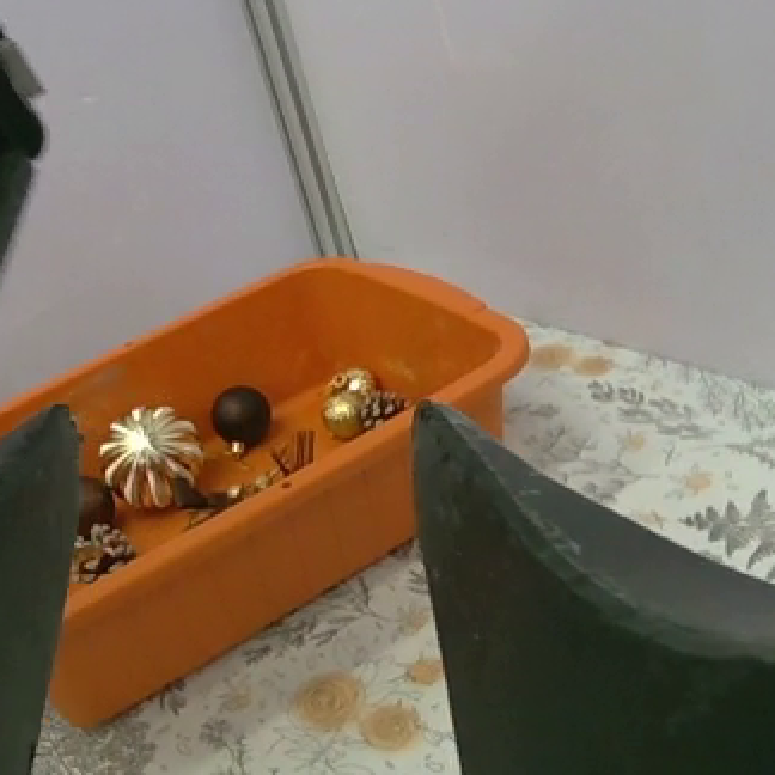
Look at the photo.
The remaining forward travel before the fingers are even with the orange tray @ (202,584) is 131 mm.
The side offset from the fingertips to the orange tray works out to 24 mm left.
